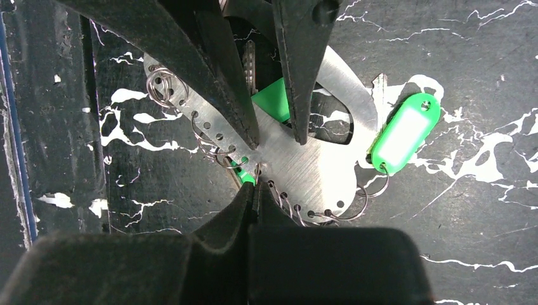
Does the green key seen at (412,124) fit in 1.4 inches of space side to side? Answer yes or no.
Yes.
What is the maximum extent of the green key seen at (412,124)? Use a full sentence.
The longest measurement of the green key seen at (412,124) is around 1.9 inches.
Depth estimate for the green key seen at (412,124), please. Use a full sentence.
Seen from the camera, the green key seen at (412,124) lies at a depth of 5.8 inches.
